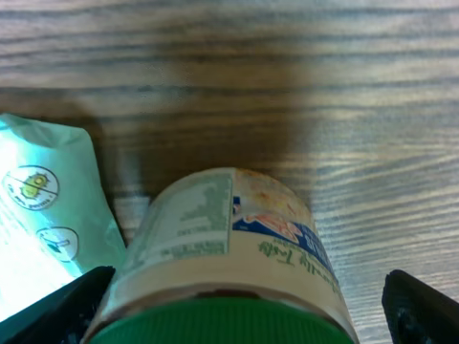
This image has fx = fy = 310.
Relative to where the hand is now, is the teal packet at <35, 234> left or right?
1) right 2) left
2)
